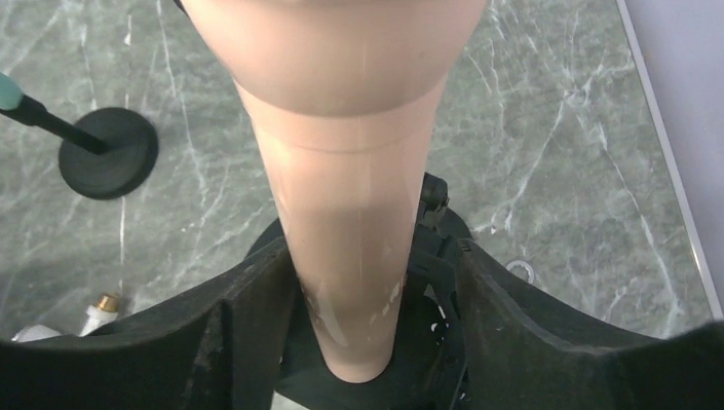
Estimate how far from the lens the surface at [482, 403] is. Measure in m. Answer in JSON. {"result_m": 0.103}
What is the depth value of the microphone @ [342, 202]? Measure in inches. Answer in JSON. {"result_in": 3.0}
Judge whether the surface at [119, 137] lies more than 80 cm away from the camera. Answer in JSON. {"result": false}
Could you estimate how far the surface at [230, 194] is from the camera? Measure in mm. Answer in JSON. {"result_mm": 504}
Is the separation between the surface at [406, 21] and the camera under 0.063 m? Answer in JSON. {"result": true}
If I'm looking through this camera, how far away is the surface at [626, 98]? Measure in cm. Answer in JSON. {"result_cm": 47.9}
